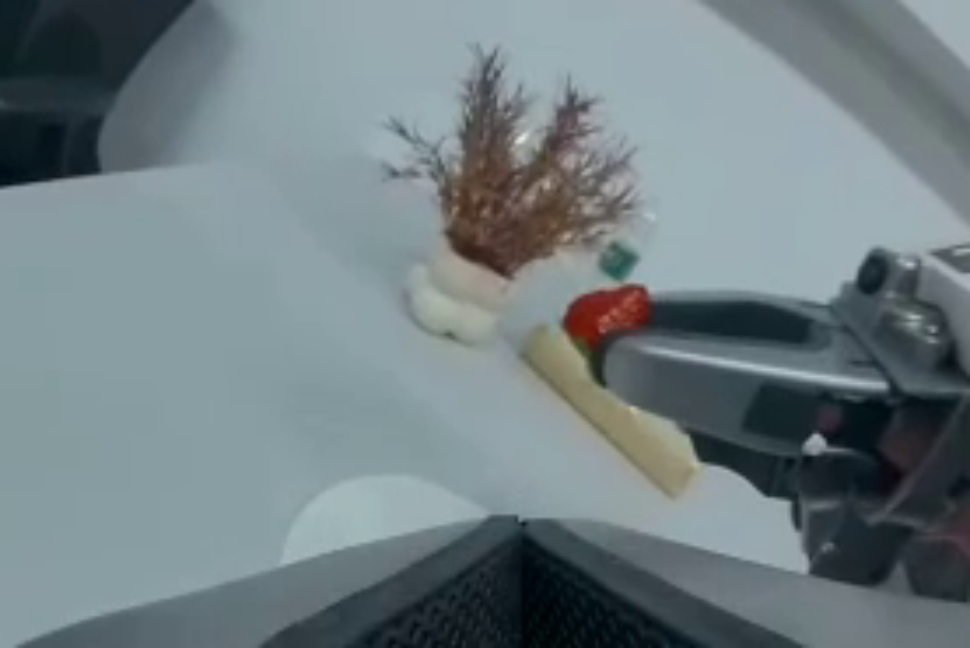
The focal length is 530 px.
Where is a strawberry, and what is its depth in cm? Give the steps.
Position in the image: (600, 309)
Endpoints: (569, 334), (649, 290)
Size in the image = √((649 − 569)² + (334 − 290)²) = 91 px
True size ≈ 3.7 cm
Distance from the camera = focal length × true size / size in the image = 530 × 3.7 / 91 = 21.5 cm
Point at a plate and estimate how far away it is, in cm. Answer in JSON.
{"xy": [383, 516], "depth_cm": 25.8}
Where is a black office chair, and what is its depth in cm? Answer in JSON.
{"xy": [61, 19], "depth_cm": 70.5}
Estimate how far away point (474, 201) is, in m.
0.470
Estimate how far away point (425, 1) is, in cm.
88.6
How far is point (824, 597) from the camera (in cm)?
6.8
